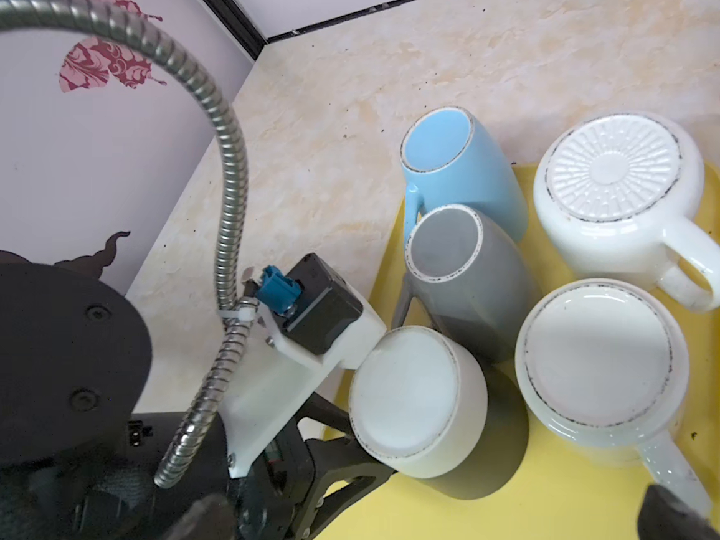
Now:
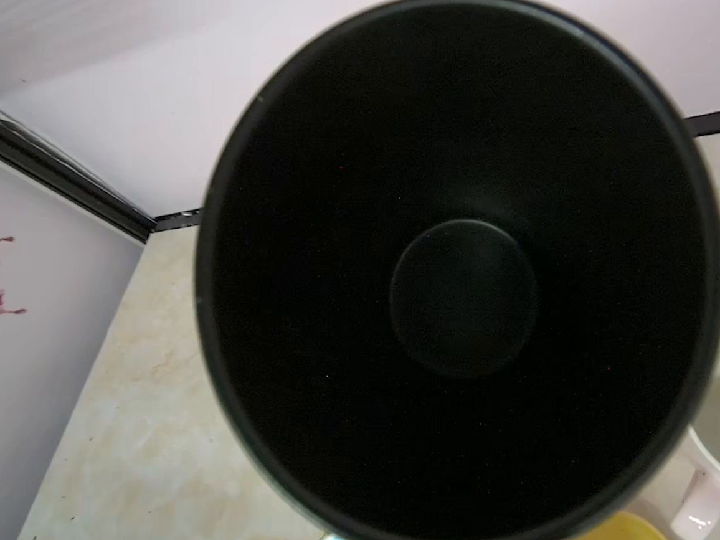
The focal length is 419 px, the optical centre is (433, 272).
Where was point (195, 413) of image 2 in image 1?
[296, 155]
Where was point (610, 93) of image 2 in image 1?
moved
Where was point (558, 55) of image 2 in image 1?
moved
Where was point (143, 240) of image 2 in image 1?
[255, 54]
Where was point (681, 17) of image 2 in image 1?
out of view
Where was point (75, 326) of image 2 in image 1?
[199, 111]
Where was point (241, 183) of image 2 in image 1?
moved
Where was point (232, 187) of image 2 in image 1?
moved
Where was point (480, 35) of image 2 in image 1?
out of view
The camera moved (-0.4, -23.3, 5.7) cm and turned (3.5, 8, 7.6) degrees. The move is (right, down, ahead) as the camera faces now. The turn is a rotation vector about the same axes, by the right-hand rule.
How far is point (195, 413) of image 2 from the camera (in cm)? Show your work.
Match in image 1: (296, 155)
Lens distortion: small, but non-square pixels can throw off triangulation
Estimated depth ≈ 47.8 cm
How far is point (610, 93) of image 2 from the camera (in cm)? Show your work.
Match in image 1: it moved, so can't triangulate
Estimated depth ≈ 7.7 cm
